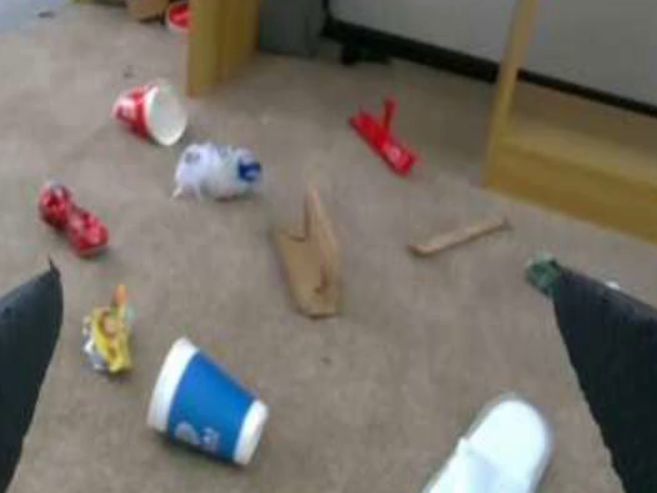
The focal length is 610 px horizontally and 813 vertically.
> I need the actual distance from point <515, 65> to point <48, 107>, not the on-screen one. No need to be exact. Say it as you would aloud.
ninety-six centimetres
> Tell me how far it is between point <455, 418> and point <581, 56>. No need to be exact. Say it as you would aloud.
one hundred twenty-six centimetres
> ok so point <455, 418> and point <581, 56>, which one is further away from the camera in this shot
point <581, 56>
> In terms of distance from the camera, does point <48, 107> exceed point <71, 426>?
yes
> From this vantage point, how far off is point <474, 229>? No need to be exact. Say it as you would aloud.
one hundred thirteen centimetres
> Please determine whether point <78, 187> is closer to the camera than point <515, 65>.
yes
